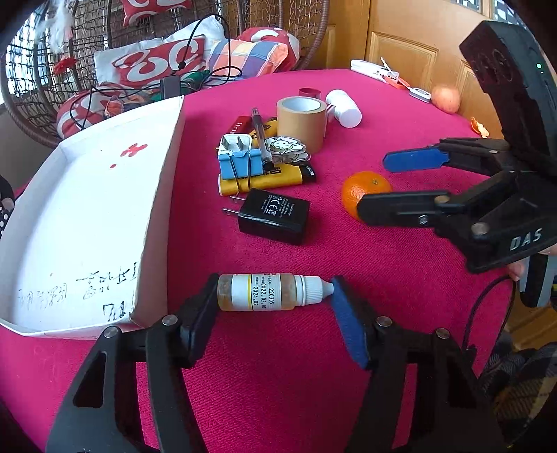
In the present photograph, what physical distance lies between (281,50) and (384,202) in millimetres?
518

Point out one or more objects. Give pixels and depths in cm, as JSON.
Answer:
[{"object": "white cardboard tray", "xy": [153, 223], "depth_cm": 11.0}, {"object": "magenta tablecloth", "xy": [400, 265], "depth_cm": 13.1}]

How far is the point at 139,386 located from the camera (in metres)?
0.08

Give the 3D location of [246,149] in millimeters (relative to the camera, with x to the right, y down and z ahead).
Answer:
(-24, -64, 166)

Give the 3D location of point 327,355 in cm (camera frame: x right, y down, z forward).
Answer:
(2.8, 6.8, 9.8)

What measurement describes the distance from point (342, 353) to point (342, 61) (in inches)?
33.45

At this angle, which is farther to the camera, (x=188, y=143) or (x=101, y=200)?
(x=188, y=143)

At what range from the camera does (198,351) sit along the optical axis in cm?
6.7

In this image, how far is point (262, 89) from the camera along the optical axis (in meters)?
0.35

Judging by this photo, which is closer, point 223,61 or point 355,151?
point 355,151

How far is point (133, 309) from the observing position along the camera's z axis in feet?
0.24

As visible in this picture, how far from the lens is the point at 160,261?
117mm

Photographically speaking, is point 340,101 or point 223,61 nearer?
point 340,101

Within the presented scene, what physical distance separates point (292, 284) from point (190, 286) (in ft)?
0.21

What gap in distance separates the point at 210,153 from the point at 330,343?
20.5 centimetres

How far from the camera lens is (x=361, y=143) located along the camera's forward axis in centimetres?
22.5

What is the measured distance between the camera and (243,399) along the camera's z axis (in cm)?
8.3

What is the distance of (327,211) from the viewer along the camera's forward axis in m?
0.16
